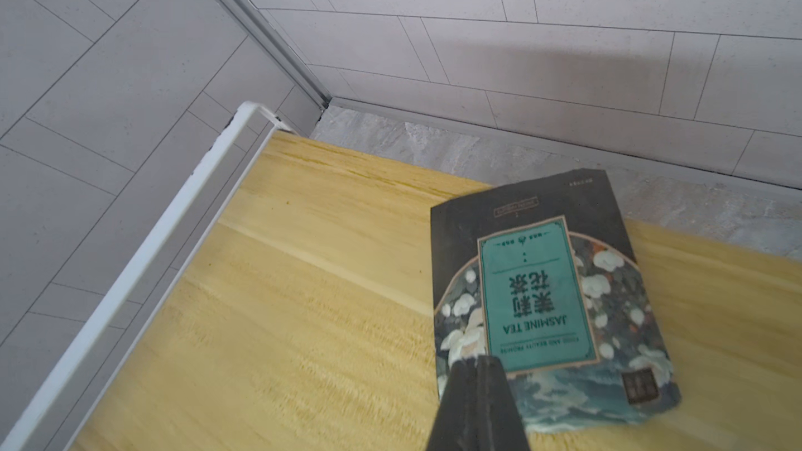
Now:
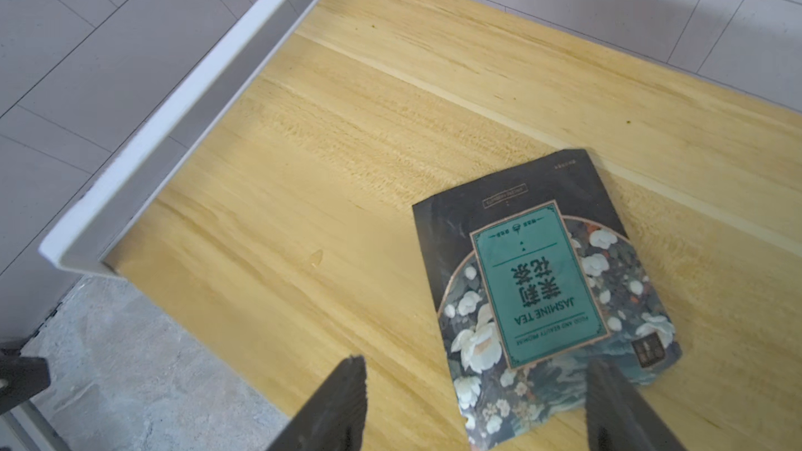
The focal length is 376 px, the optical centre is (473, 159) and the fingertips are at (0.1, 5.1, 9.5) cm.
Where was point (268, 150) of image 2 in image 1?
[179, 367]
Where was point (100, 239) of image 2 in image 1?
out of view
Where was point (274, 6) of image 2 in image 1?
[180, 215]
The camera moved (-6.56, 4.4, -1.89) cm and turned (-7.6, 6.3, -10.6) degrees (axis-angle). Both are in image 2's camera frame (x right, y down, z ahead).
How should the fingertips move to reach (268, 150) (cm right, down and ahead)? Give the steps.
In image 1: (179, 367)
Lens distortion: small
With the camera's turn undone = (179, 367) rotated by (7.6, -6.3, 10.6) degrees = (94, 261)
Parallax in x = 94 - 268 = -174 px
Pixels from centre = 94 - 473 = -379 px
Depth = (focal length × move right - pixels from centre × move ahead) / parallax = (376 × (-6.56) - (-379) × (-1.89)) / (-174) = (-2466.56 - 716.31) / (-174) = -3182.87 / (-174) = 18.3 cm
Right of the camera = (x - centre x) × depth / focal length = (268 - 473) × 18.3 / 376 = -10.0 cm
Down from the camera = (y - centre y) × depth / focal length = (150 - 159) × 18.3 / 376 = -0.4 cm
Offset = (right, down, depth) - fingertips = (-10.0, -0.4, 18.3) - (0.1, 5.1, 9.5) = (-10.1, -5.5, 8.8) cm
Between the fingers? no
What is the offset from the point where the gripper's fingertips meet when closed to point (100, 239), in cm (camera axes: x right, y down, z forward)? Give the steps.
In image 1: out of view, so can't triangulate
Depth ≈ 17.0 cm
Right of the camera ≈ -16.9 cm
Down from the camera ≈ 3.3 cm
Offset = (right, down, depth) - fingertips = (-16.9, 3.3, 17.0) - (0.1, 5.1, 9.5) = (-17.0, -1.8, 7.5) cm
Between the fingers? no
